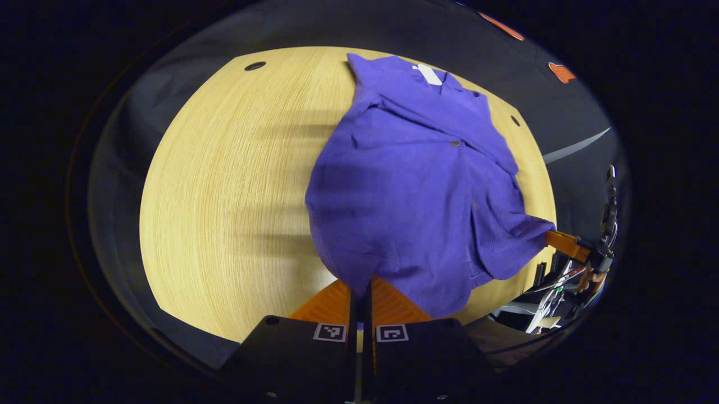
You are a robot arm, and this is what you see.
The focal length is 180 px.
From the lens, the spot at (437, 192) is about 25 cm away.
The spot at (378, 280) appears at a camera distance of 14 cm.
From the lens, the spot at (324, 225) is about 21 cm away.
